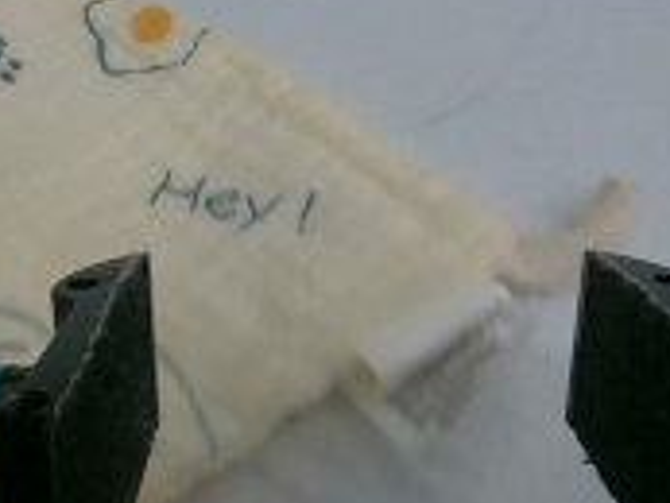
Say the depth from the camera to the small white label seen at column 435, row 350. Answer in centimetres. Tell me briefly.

About 14.6 centimetres.

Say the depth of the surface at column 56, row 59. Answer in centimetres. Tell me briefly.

About 18.1 centimetres.

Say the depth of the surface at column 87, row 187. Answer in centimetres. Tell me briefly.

About 16.4 centimetres.

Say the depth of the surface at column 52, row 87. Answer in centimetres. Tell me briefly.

About 17.7 centimetres.

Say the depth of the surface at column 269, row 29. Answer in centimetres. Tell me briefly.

About 19.1 centimetres.

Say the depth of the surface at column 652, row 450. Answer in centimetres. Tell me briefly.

About 8.6 centimetres.

